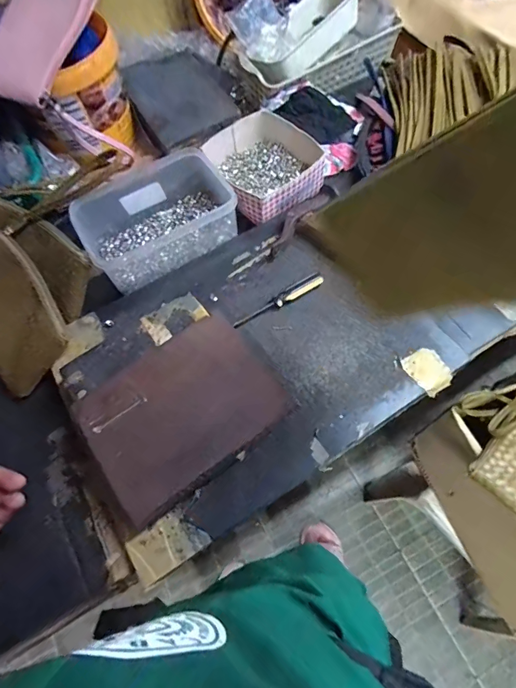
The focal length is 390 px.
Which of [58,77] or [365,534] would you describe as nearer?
[58,77]

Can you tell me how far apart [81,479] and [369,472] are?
0.92 metres

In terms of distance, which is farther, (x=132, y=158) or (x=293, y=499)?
(x=293, y=499)

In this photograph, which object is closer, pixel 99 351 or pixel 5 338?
pixel 99 351

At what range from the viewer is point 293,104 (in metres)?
0.64

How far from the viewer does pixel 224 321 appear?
0.44 m

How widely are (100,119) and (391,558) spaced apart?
46.58 inches

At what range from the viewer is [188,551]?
370mm

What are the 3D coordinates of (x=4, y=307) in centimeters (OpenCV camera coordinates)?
(-31.1, -4.4, 48.4)

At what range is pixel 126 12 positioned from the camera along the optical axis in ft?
2.19

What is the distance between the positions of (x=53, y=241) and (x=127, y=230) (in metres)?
0.11

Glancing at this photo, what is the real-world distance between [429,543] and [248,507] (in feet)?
2.93

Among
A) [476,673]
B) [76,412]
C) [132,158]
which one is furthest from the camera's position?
[476,673]

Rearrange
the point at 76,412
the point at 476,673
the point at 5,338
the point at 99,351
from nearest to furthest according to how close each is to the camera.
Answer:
the point at 76,412 → the point at 99,351 → the point at 5,338 → the point at 476,673

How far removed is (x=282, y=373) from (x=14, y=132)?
1.761 feet

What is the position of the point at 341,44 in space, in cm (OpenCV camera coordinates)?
(13.5, -48.6, 64.1)

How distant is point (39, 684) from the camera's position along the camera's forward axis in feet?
0.64

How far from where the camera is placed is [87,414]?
1.238 feet

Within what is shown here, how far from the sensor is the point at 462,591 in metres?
1.01

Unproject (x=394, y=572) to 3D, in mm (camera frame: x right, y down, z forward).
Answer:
(359, 602, 1041)

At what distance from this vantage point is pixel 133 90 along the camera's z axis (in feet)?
2.15

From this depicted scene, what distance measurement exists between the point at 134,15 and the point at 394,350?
71.8cm

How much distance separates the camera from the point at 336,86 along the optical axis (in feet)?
2.24
